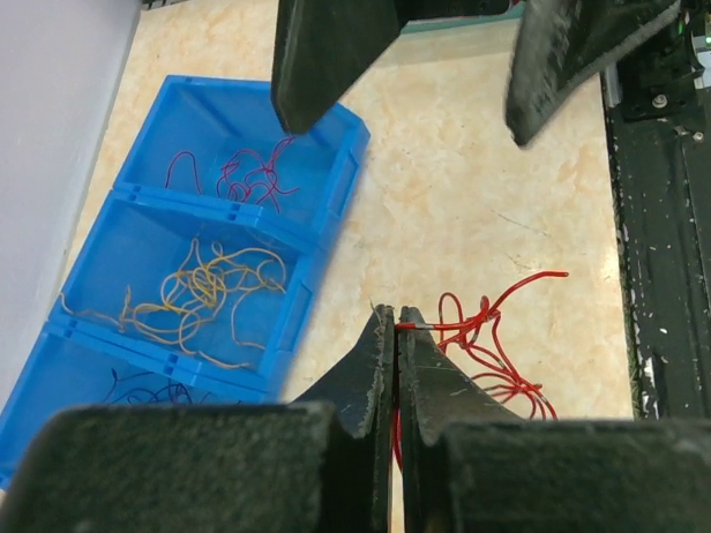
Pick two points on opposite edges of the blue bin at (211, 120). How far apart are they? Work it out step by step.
Actual span ≈ 25.3 cm
Edges: (144, 122), (355, 184)
Span in pixels = √((355 − 144)² + (184 − 122)²) = 220 px
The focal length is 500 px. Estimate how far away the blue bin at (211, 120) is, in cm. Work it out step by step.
Depth = focal length × actual span ÷ span in pixels = 500 × 25.3 ÷ 220 = 57.5 cm
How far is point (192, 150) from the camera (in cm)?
61.9
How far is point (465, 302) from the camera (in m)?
0.50
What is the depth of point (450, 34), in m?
0.63
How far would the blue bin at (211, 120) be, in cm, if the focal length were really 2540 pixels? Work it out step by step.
Depth = focal length × actual span ÷ span in pixels = 2540 × 25.3 ÷ 220 = 292.1 cm
